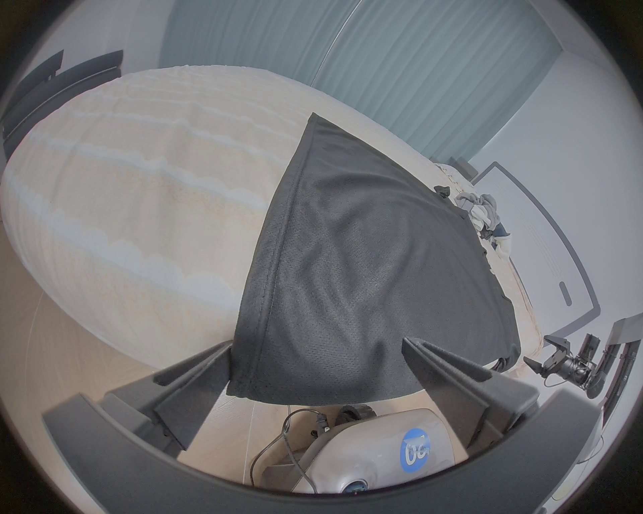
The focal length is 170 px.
Tell me the distance from the viewpoint to pixel (187,276). In cm, please. Format: JSON
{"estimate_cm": 7.9}

Tell me the distance from the viewpoint to pixel (208,332). In cm, please. Format: JSON
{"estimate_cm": 7.4}

Tell me the distance from the viewpoint to pixel (459,151). In cm, please. Format: JSON
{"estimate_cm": 138.5}

Tell me the distance from the viewpoint to pixel (370,303). In cm, please. Format: JSON
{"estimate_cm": 12.4}

